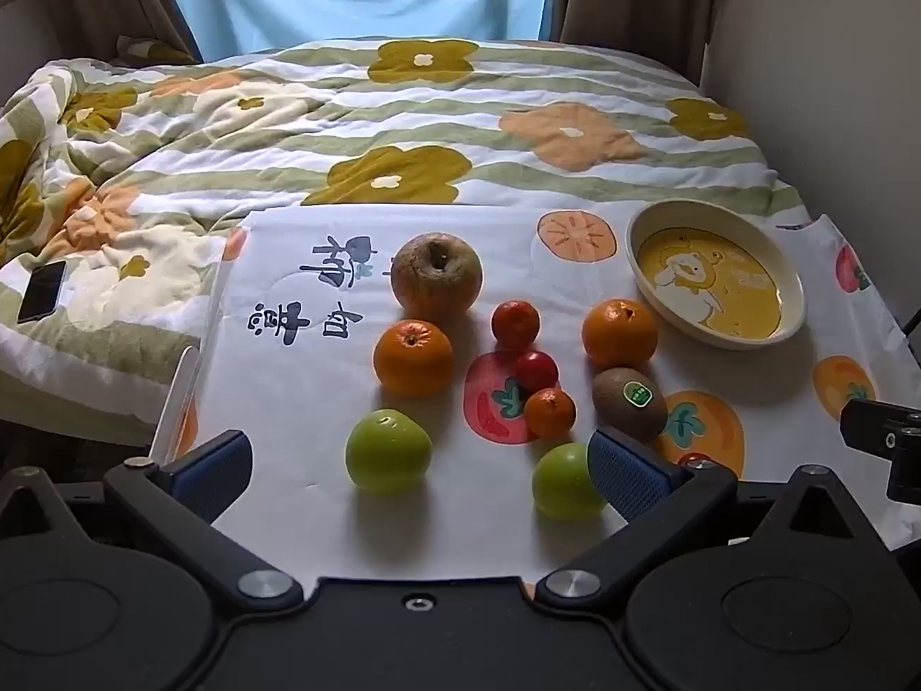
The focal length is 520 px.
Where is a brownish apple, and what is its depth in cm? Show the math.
Pixel: (435, 276)
Edges: (391, 264), (480, 292)
Size in pixels = √((480 - 391)² + (292 - 264)²) = 93 px
Physical size ≈ 7.3 cm
Depth = focal length · physical size / size in pixels = 520 · 7.3 / 93 = 40.8 cm
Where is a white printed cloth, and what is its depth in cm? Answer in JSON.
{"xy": [303, 439], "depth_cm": 36.7}
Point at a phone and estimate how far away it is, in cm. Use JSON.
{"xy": [41, 291], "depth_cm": 72.4}
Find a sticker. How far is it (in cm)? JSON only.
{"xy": [638, 395], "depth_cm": 34.2}
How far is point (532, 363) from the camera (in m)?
0.380
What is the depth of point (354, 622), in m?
0.056
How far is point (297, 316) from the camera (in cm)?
44.5
